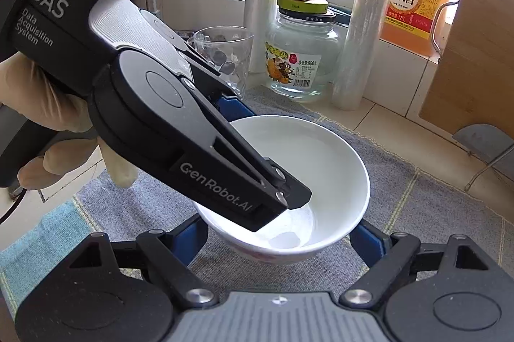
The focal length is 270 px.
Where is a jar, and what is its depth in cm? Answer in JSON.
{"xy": [303, 46], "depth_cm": 33.9}
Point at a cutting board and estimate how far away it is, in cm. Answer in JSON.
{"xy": [483, 77], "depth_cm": 25.1}
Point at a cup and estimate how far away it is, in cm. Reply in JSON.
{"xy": [227, 46], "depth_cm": 29.7}
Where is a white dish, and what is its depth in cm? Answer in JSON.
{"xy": [311, 152], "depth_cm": 18.5}
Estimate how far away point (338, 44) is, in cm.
35.6
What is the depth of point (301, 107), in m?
0.379
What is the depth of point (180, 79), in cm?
11.0
